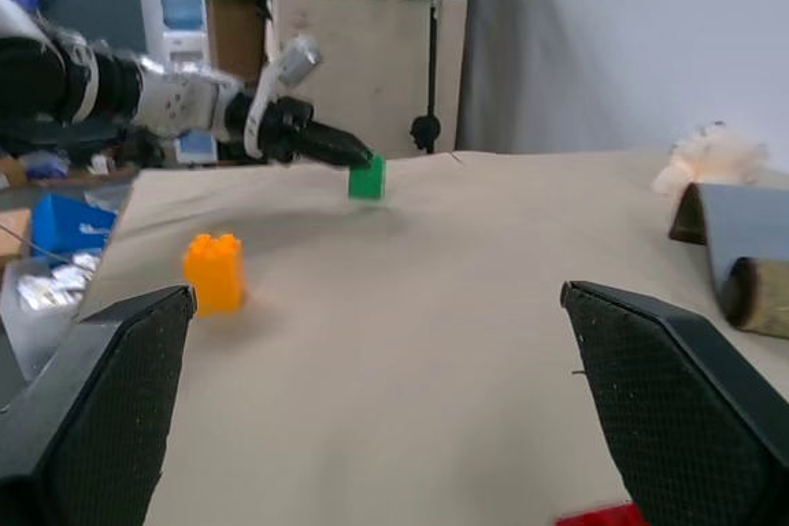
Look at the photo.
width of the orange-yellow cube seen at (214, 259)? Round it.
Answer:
4 cm
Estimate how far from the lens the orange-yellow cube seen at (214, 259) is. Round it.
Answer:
33 cm
